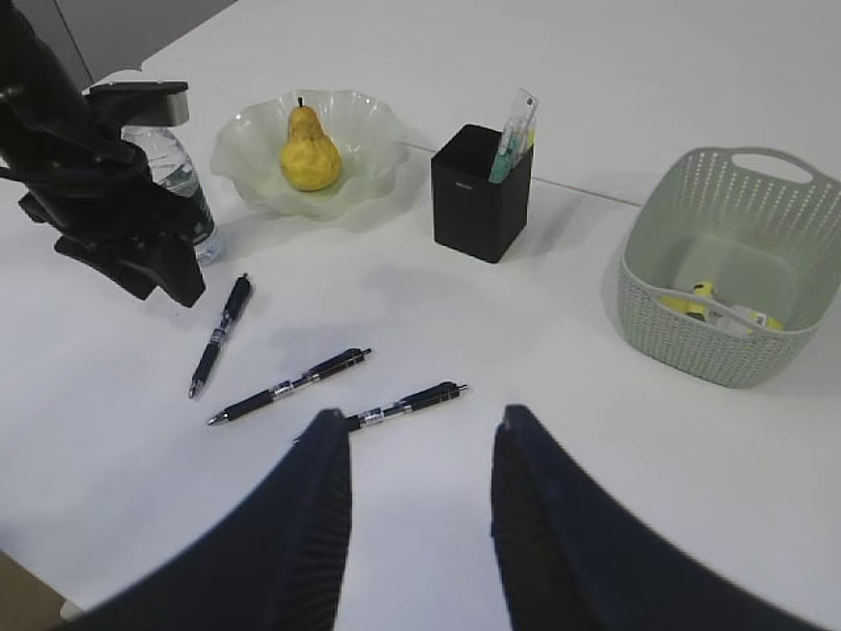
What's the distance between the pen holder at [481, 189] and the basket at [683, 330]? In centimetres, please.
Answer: 21.1
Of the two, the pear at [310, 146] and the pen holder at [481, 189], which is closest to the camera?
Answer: pen holder
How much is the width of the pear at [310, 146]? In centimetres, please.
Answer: 6.0
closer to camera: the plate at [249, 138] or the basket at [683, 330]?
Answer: basket
